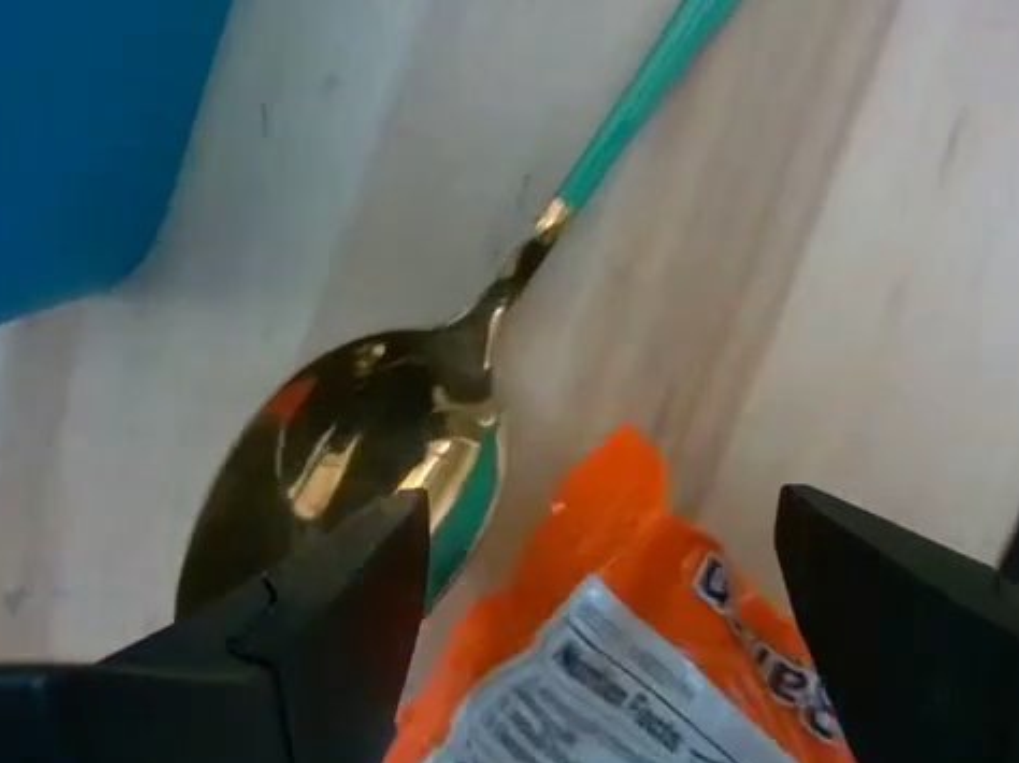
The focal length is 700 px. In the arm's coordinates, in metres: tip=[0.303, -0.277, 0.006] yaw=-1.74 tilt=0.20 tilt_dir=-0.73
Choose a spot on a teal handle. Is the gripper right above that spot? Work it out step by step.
Teal handle: at (618, 134)
Spot straight below the gripper: (606, 515)
Error right in the image ≈ 0.005 m
Error up in the image ≈ 0.061 m
Image right, in the arm's axes = (cos(yaw), sin(yaw)) = (cos(-1.74), sin(-1.74)) = (-0.168, -0.986)
Image up, in the arm's axes = (-sin(yaw), cos(yaw)) = (0.986, -0.168)
Move = error right · image right + error up · image up = 0.005 · (-0.168, -0.986) + 0.061 · (0.986, -0.168) = (0.059, -0.015) m
Target = tip + move = (0.303, -0.277) + (0.059, -0.015) = (0.362, -0.292) m
Distance to move = √(0.059² + (-0.015)²) = 0.061 m
Lined up (within 0.02 m)? 0.061 ≥ 0.02, so no
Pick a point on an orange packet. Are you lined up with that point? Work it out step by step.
Orange packet: at (613, 643)
Spot straight below the gripper: (606, 515)
Error right in the image ≈ -0.002 m
Error up in the image ≈ -0.013 m
Image right, in the arm's axes = (cos(yaw), sin(yaw)) = (cos(-1.74), sin(-1.74)) = (-0.168, -0.986)
Image up, in the arm's axes = (-sin(yaw), cos(yaw)) = (0.986, -0.168)
Move = error right · image right + error up · image up = -0.002 · (-0.168, -0.986) + (-0.013) · (0.986, -0.168) = (-0.012, 0.004) m
Target = tip + move = (0.303, -0.277) + (-0.012, 0.004) = (0.291, -0.273) m
Distance to move = √((-0.012)² + 0.004²) = 0.013 m
Lined up (within 0.02 m)? 0.013 < 0.02, so yes
